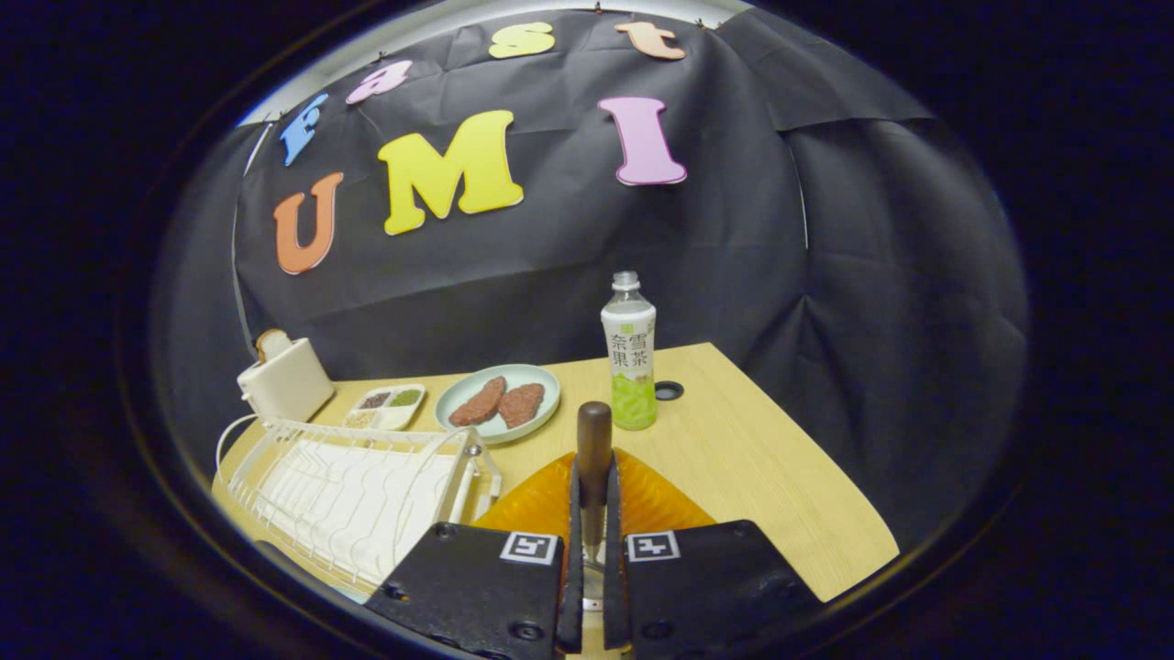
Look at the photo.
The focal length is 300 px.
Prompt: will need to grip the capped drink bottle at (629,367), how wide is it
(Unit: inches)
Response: Maybe 1.8 in.

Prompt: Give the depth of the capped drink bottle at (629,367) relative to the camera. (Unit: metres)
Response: It's about 0.309 m away.

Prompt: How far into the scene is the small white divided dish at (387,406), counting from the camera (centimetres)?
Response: I'd say 43.6 cm.

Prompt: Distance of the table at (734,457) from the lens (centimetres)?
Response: Maybe 28.0 cm.

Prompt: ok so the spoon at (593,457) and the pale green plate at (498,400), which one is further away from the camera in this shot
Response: The pale green plate is further away.

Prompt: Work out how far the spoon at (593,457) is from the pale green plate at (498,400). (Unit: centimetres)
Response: About 35.1 cm, straight-line.

